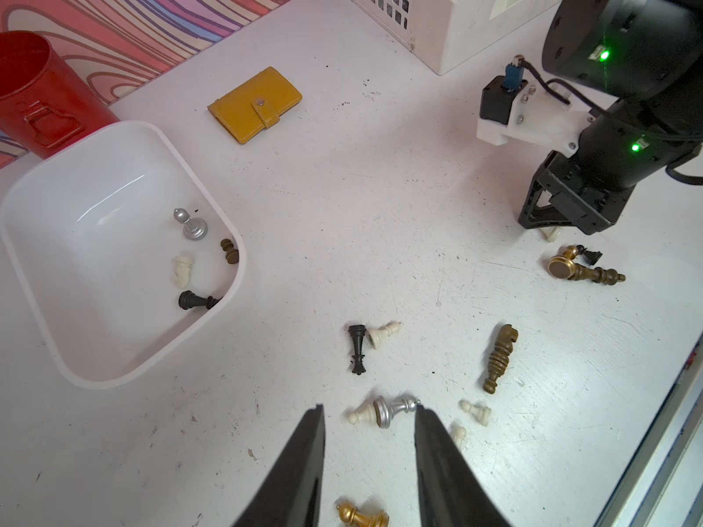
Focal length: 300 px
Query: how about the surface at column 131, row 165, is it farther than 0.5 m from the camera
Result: No
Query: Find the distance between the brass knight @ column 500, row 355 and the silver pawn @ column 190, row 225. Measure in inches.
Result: approx 14 in
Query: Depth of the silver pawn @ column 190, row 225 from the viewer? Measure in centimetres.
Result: It's about 33 cm away.
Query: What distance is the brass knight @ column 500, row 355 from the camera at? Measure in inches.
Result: 11 in, roughly.
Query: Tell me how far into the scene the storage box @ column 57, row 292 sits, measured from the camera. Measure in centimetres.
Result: About 29 cm.
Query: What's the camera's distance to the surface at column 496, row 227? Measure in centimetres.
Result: The camera is 33 cm from the surface at column 496, row 227.
